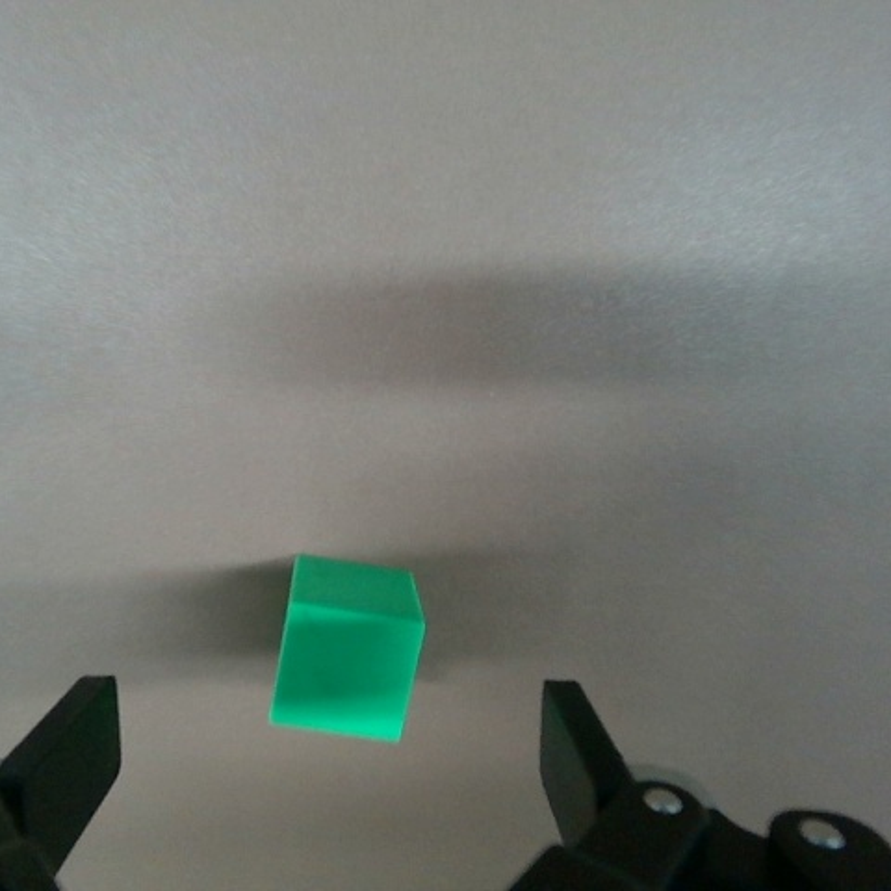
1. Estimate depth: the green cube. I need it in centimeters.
16.5
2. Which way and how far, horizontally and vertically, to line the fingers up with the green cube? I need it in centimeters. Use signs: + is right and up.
+0.4, +1.7
